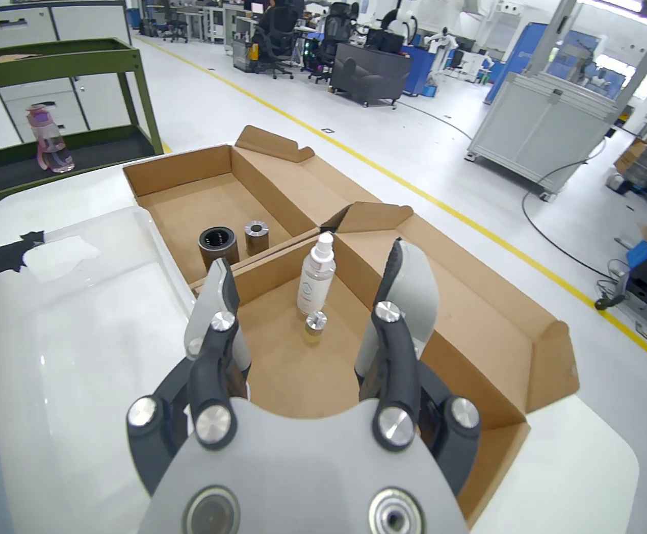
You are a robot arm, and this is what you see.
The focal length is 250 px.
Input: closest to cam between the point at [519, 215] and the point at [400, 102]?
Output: the point at [519, 215]
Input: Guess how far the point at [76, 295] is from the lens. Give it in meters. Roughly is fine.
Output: 0.3 m
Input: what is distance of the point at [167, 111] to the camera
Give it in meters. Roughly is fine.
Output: 2.1 m
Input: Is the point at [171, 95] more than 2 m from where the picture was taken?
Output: yes
